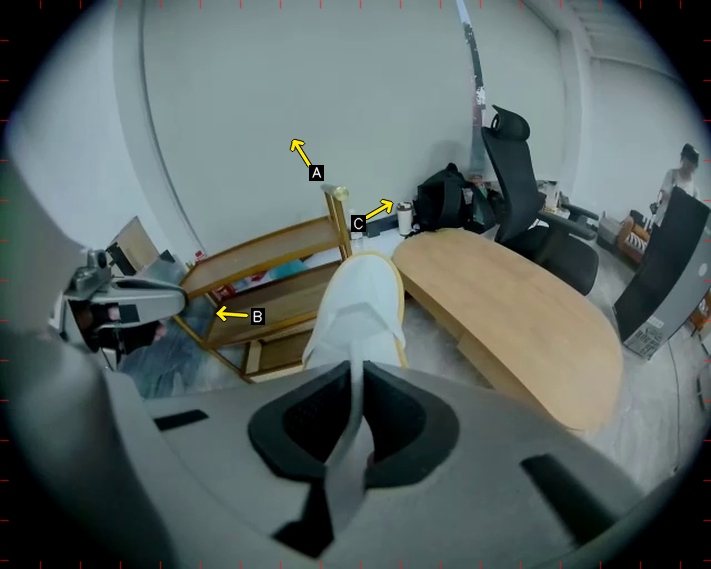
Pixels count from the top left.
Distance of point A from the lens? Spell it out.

fifty-eight centimetres

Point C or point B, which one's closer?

point B

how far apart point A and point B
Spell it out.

eighty-four centimetres

